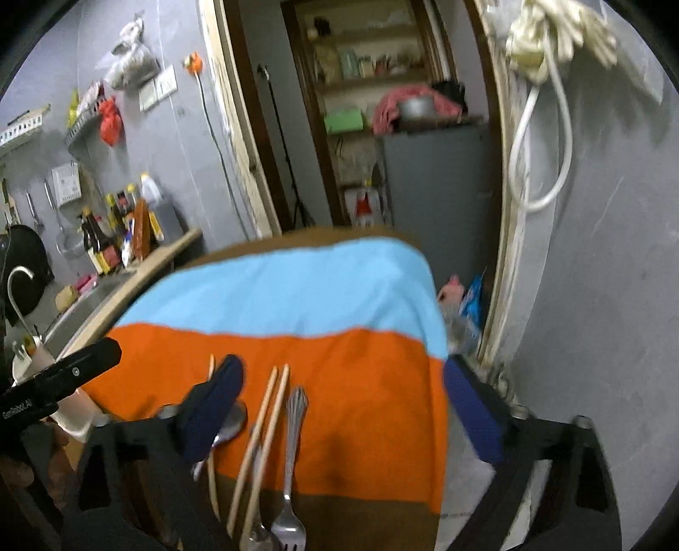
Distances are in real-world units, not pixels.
Next, the distance between the point at (180,271) and the point at (413,416).
Answer:
Around 19.1 in
How far are the point at (323,99) and the point at (264,460) from each other?
Answer:
Around 79.8 in
Farther one, the point at (413,416) or the point at (486,273)?
Answer:
The point at (486,273)
Compute the depth of the point at (386,504) in camera coordinates.
Answer:
Around 4.9 in
What's the depth of the point at (264,460) in this frame?
Answer:
Around 6.3 in
Estimate the distance between the camera and the point at (426,232).
Answer:
Around 40.8 in
